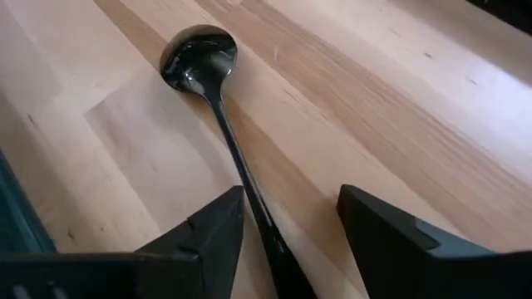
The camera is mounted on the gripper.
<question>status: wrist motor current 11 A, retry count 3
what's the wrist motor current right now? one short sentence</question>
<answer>The wrist motor current is 11 A.</answer>
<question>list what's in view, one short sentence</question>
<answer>A black spoon or ladle on a wooden surface, two dark gripper fingers, part of a dark teal object at the left edge and something black in the top right corner.</answer>
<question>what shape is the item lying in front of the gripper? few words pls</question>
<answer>long thin handle, rounded end</answer>
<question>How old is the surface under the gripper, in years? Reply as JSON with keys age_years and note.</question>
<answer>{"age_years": null, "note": "can't tell age from a photo"}</answer>
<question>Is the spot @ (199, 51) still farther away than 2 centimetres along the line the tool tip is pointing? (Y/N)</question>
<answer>Y.</answer>
